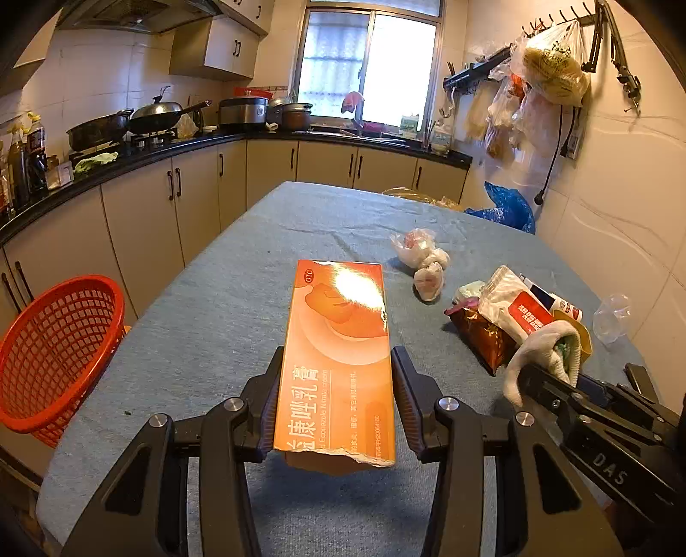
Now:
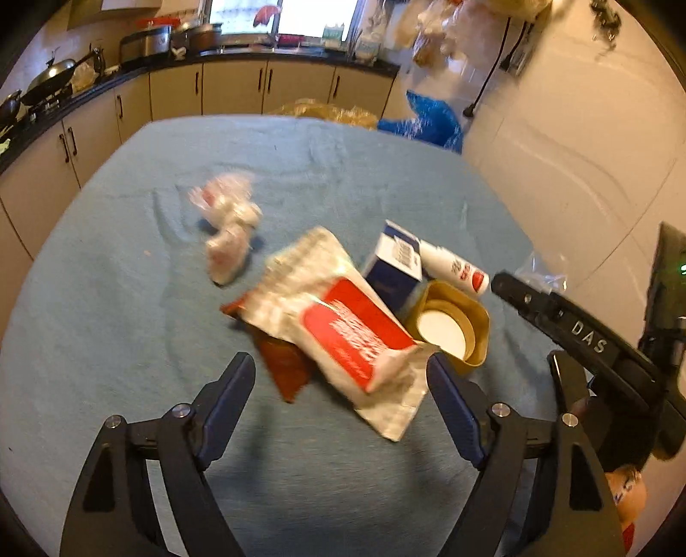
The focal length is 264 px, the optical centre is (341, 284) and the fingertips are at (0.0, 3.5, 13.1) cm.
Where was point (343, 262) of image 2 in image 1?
[521, 283]
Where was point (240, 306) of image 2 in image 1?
[463, 308]
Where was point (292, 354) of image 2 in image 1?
[497, 338]
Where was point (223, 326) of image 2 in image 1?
[435, 327]
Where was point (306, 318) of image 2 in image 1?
[510, 312]
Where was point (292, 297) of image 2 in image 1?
[497, 302]
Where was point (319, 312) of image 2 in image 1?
[514, 310]
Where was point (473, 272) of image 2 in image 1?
[573, 308]
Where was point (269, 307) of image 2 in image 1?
[487, 307]
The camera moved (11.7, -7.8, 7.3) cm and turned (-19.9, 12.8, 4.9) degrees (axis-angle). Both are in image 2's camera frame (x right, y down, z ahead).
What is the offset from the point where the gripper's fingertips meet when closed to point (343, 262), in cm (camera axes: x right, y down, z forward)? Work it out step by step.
Match in image 1: (521, 283)
Lens distortion: too large to triangulate
Depth by eye ≈ 15.5 cm
Right of the camera = (x - centre x) * depth / focal length = (343 - 341) * 15.5 / 264 = 0.1 cm
Down from the camera = (y - centre y) * depth / focal length = (262 - 284) * 15.5 / 264 = -1.3 cm
From the fingertips = (right, down, depth) - fingertips = (0.1, -1.3, 15.5) - (0.0, 3.5, 13.1) = (0.1, -4.8, 2.4) cm
Would the fingertips close on that exact spot? no
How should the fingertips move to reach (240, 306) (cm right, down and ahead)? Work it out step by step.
Match in image 1: (463, 308)
Lens distortion: too large to triangulate
Depth by eye ≈ 15.7 cm
Right of the camera ≈ -6.3 cm
Down from the camera ≈ 1.4 cm
From the fingertips = (right, down, depth) - fingertips = (-6.3, 1.4, 15.7) - (0.0, 3.5, 13.1) = (-6.3, -2.1, 2.6) cm
Would the fingertips close on that exact spot? no
